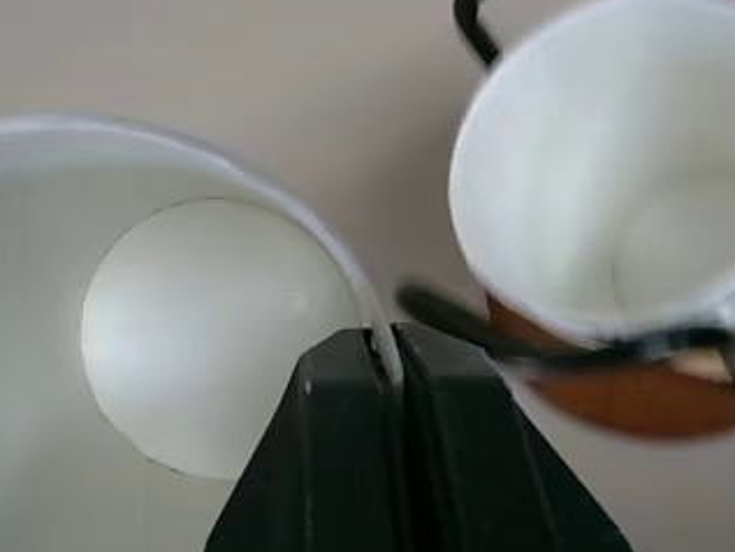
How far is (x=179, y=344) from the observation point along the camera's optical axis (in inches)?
5.99

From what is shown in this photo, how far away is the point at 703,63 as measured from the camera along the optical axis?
0.705ft

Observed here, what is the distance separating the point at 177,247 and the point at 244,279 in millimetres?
12

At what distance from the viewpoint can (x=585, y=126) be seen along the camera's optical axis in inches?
9.27

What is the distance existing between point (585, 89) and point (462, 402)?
0.545ft

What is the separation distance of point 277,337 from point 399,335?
0.060 meters

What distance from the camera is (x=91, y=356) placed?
6.06 inches

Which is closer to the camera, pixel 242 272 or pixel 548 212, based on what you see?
pixel 242 272

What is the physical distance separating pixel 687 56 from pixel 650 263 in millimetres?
75

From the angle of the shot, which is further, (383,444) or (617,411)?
(617,411)

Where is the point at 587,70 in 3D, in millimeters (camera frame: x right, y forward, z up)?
(51, 220, 48)

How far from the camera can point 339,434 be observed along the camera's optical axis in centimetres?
7.2

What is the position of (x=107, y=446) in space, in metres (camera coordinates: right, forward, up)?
(-0.045, 0.153, -0.029)

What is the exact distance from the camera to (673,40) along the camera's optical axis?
0.210 meters

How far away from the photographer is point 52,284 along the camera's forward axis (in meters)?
0.142

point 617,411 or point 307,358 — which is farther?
point 617,411

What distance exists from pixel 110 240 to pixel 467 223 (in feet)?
0.285

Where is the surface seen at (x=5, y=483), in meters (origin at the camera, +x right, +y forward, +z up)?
(-0.055, 0.133, -0.032)

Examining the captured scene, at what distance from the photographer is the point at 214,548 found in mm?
66

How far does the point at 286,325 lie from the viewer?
0.148m

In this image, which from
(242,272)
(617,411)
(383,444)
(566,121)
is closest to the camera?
(383,444)

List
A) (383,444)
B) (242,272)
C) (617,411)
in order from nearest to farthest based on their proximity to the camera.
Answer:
(383,444) < (242,272) < (617,411)

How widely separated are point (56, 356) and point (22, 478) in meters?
0.021
